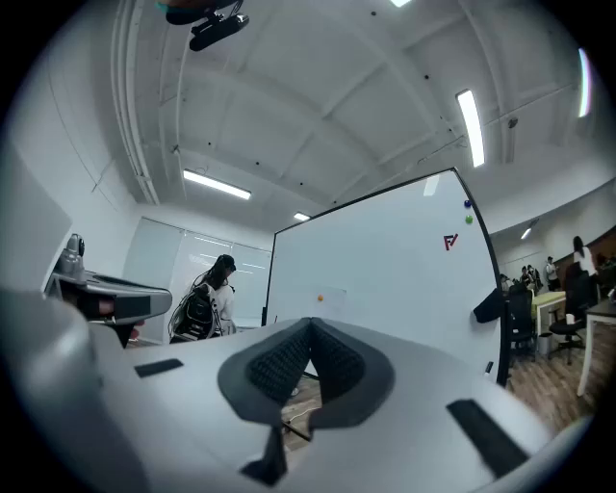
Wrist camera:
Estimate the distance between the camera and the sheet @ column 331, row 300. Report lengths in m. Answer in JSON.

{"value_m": 0.67}

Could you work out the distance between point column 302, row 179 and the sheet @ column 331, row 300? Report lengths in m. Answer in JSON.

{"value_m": 3.42}

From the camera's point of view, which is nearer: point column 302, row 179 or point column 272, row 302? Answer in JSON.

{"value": "point column 272, row 302"}

